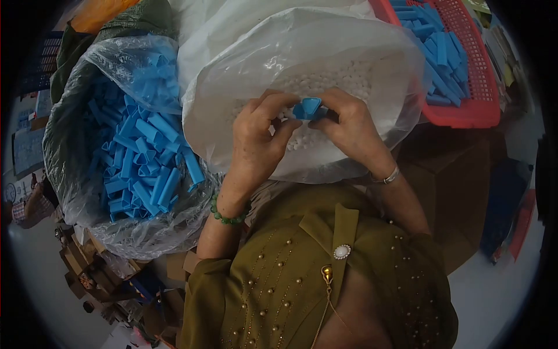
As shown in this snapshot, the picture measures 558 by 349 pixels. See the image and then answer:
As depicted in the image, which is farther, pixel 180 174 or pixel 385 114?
pixel 180 174

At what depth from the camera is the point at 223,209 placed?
0.758ft

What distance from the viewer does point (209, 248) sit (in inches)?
10.47

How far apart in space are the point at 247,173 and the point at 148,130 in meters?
0.26

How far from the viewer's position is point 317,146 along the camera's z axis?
0.30 meters

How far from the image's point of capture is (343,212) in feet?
0.75

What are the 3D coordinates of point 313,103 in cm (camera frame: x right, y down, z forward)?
(4.5, -9.7, 20.8)

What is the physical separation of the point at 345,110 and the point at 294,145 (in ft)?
0.44

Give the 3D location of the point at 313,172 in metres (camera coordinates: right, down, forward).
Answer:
(0.058, -0.013, 0.280)

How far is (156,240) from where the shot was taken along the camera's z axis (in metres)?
0.37

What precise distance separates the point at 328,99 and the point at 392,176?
0.450ft

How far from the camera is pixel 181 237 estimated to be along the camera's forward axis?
37.7cm

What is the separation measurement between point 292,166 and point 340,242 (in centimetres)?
16.3

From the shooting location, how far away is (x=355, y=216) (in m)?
0.21

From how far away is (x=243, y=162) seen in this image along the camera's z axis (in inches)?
7.80

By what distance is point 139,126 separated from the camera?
289 mm

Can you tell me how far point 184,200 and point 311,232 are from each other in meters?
0.30

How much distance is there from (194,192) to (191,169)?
56 millimetres

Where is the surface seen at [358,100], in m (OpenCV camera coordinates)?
(0.102, -0.101, 0.193)
